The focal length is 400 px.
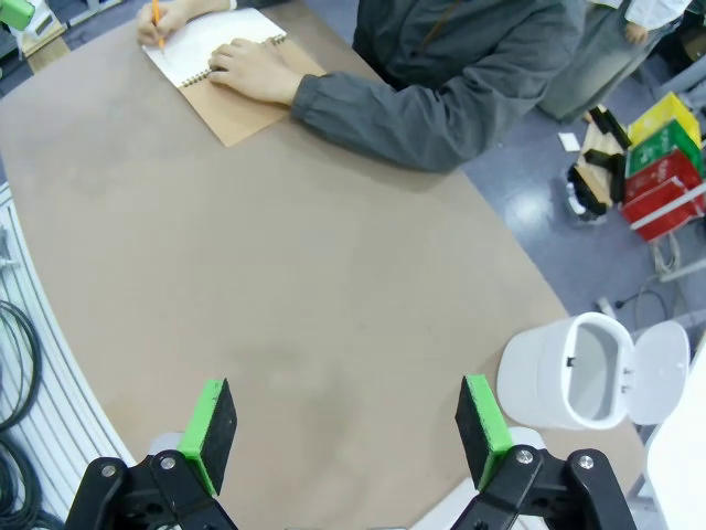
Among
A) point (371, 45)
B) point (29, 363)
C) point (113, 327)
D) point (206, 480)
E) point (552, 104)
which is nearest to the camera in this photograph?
point (206, 480)

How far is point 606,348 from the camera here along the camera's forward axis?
17.52 inches

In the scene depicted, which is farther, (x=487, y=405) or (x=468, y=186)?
(x=468, y=186)

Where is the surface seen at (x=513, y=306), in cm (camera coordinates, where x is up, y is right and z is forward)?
(-4.7, 22.9, 53.9)

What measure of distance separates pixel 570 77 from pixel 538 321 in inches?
67.02

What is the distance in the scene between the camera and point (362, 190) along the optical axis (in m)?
0.540

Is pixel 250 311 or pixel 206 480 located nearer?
pixel 206 480

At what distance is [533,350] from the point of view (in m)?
0.439

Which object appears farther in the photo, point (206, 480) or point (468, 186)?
point (468, 186)

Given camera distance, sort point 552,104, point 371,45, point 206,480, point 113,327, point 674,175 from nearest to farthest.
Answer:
point 206,480
point 113,327
point 371,45
point 674,175
point 552,104

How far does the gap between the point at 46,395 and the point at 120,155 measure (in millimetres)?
400

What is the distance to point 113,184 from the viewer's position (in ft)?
1.537

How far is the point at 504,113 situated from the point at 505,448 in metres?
0.507

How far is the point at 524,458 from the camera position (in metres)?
0.086

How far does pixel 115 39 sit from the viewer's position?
0.534 m

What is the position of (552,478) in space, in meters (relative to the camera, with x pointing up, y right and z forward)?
(-0.051, 0.050, 0.082)

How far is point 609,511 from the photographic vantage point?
0.209 feet

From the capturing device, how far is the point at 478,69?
505mm

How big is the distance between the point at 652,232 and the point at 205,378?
2342 mm

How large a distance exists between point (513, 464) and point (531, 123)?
7.300 feet

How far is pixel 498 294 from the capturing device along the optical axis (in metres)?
0.539

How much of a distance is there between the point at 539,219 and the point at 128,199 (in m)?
1.738

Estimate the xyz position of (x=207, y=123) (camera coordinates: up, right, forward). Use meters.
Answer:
(0.214, -0.206, 0.519)
